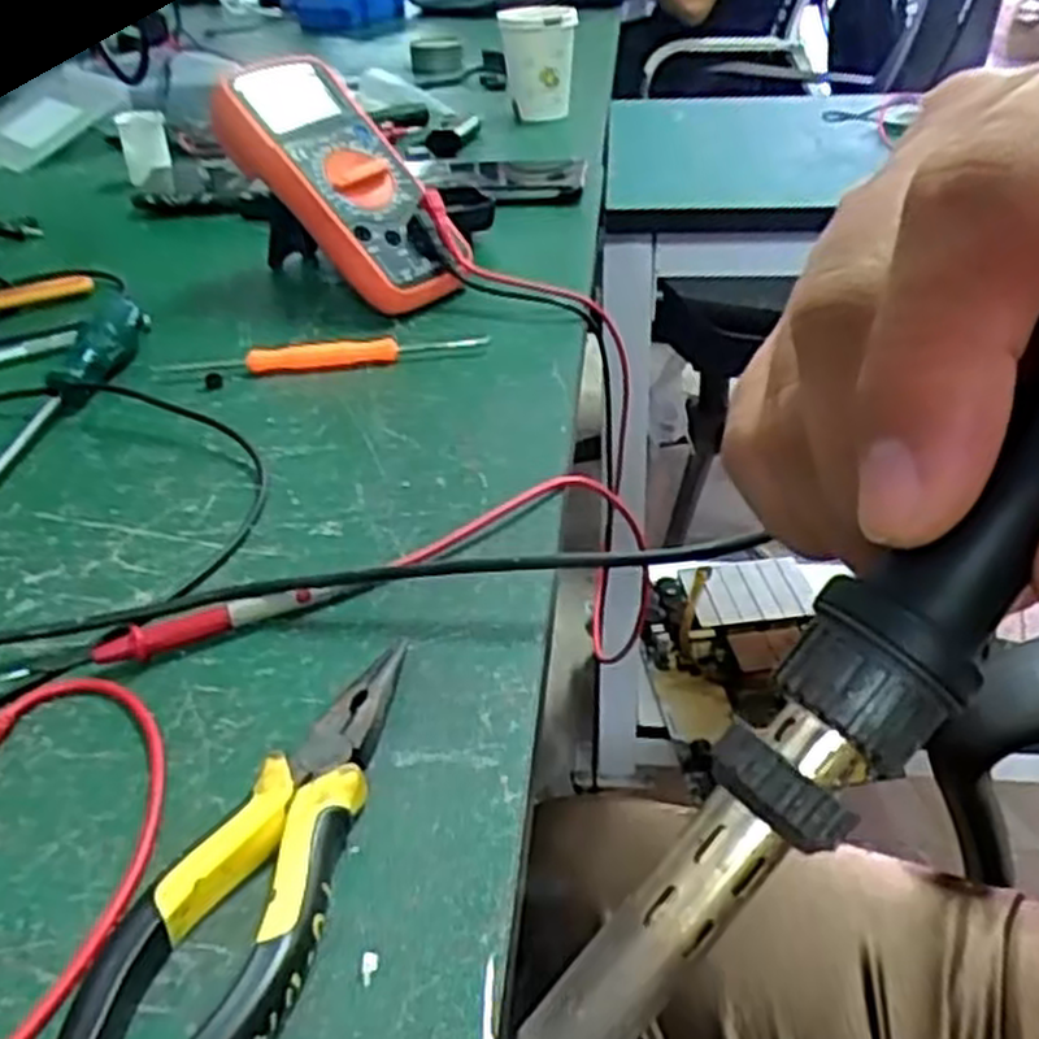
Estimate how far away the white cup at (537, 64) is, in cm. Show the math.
Edge pixels: (537, 6), (537, 123)
Real span across the view ≈ 10.9 cm
Span in the image = 123 − 6 = 117 px
Focal length ≈ 1030 px
Distance = focal length × real span / span in the image = 1030 × 10.9 / 117 = 96.0 cm
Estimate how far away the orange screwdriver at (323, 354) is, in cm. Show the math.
Edge pixels: (156, 369), (485, 345)
Real span across the view ≈ 17.7 cm
Span in the image = √((485 − 156)² + (369 − 345)²) = 330 px
Distance = focal length × real span / span in the image = 1030 × 17.7 / 330 = 55.2 cm
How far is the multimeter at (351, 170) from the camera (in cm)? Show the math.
Edge pixels: (243, 67), (430, 306)
Real span across the view ≈ 18.0 cm
Span in the image = √((430 − 243)² + (306 − 67)²) = 303 px
Distance = focal length × real span / span in the image = 1030 × 18.0 / 303 = 61.2 cm
